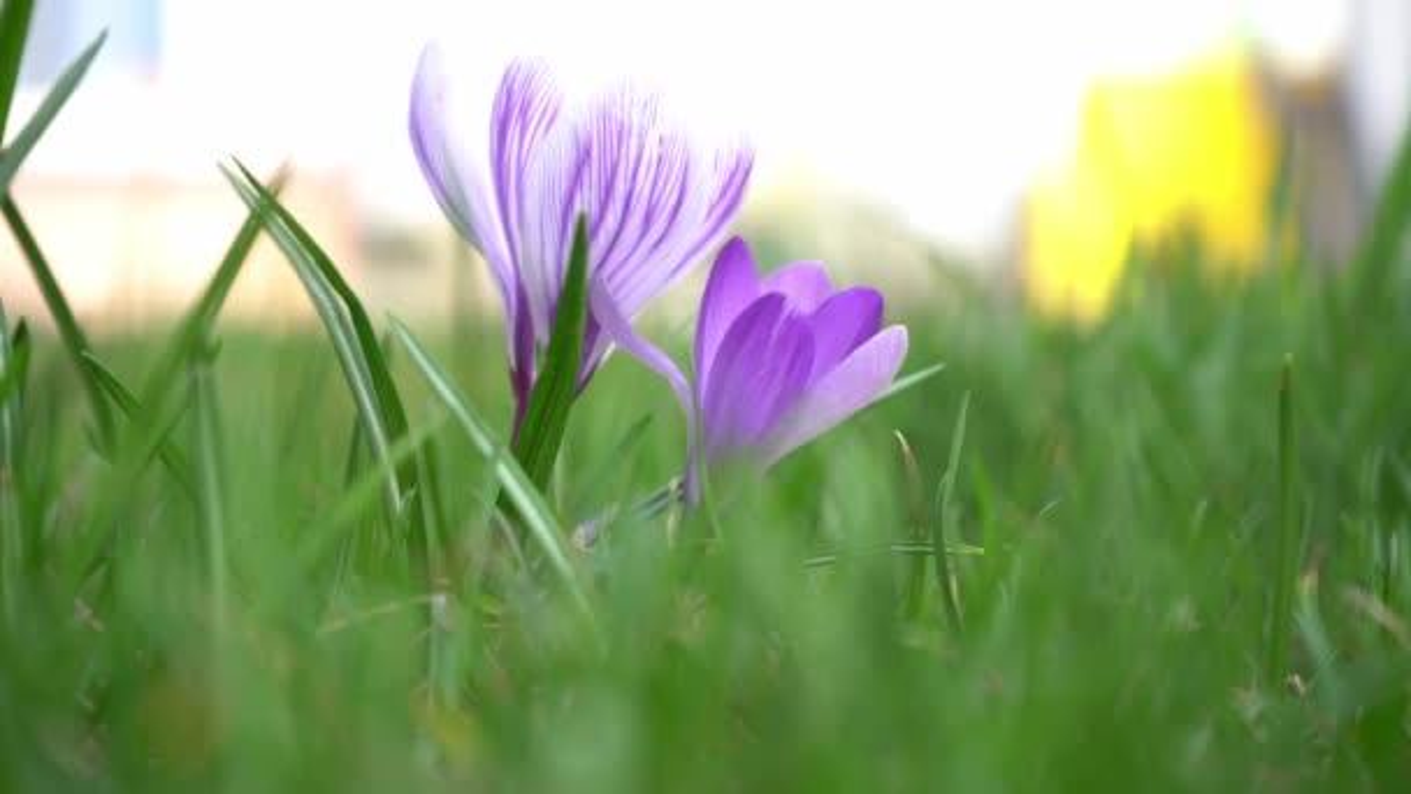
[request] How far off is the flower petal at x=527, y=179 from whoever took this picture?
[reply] Approx. 31cm.
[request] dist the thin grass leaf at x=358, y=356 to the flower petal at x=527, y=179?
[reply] Approx. 4cm.
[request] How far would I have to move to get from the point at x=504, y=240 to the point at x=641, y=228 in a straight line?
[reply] Approx. 2cm.
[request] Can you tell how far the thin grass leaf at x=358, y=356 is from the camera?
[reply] Approx. 32cm.
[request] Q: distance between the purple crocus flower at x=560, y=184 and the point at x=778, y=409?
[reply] Approx. 4cm.
